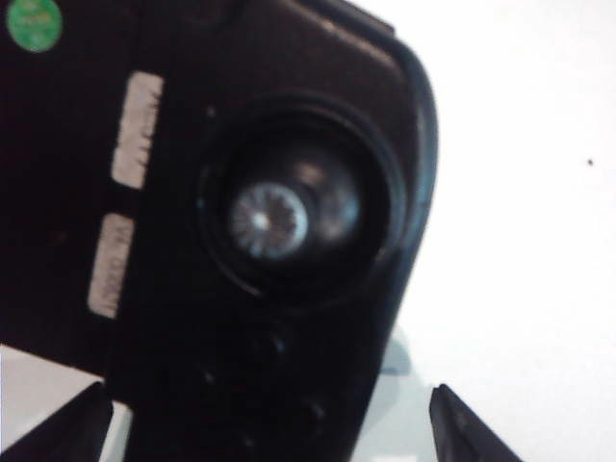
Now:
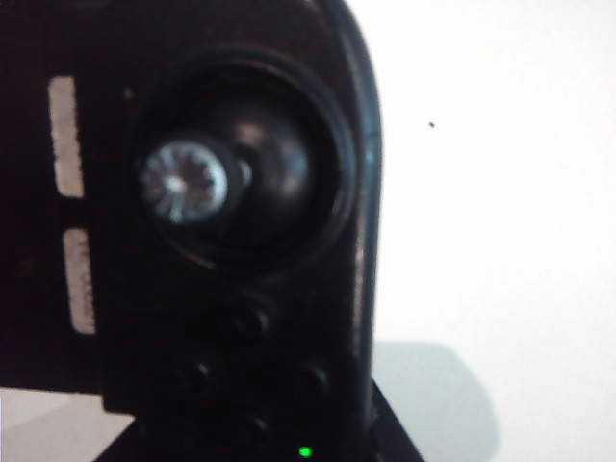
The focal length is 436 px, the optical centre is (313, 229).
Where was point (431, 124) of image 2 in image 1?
[590, 162]
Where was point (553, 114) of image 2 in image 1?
out of view
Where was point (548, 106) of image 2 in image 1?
out of view
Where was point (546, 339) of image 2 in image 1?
out of view
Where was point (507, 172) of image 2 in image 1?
out of view
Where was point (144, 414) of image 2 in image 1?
on the gripper
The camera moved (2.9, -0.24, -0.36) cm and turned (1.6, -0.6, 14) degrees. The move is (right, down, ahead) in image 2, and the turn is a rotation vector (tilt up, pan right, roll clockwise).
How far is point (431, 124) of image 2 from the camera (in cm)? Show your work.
In image 1: (590, 162)
Lens distortion: small
With the camera's turn undone = (590, 162) rotated by (-1.6, 0.6, -14) degrees = (572, 108)
Disparity in x = 572 - 431 = 141 px
Pixels from centre = 572 - 313 = 259 px
Depth = (focal length * move right - pixels from centre * move ahead) / disparity = (436 * 2.9 - 259 * (-0.36)) / 141 = (1264.4 - (-93.24)) / 141 = 1357.64 / 141 = 9.6 cm
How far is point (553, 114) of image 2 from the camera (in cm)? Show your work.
In image 1: out of view, so can't triangulate
Estimated depth ~ 9.4 cm
